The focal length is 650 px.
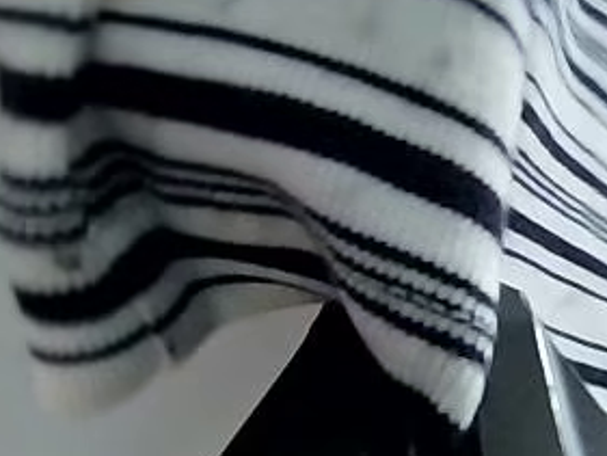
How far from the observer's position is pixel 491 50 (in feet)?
0.20

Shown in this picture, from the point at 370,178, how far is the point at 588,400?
0.095 feet

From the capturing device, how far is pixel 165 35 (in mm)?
68

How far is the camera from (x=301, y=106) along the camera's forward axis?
0.207 feet

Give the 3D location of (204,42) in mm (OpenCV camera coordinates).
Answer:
(-9, -18, 67)

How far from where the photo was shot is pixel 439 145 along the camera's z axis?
5.8 centimetres

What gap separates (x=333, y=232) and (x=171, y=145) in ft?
0.07

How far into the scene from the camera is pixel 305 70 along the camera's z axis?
0.209 feet

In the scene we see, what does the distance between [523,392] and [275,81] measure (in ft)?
0.12

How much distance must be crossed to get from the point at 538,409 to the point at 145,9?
0.175 feet

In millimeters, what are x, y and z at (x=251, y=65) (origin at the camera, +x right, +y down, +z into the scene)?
(-5, -15, 65)

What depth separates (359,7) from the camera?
0.06 meters

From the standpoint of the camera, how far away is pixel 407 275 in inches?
2.33

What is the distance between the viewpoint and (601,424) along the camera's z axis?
55mm

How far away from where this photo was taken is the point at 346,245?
62 mm

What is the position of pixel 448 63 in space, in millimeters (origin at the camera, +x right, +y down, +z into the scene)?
(13, -15, 59)

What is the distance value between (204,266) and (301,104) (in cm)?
2.8
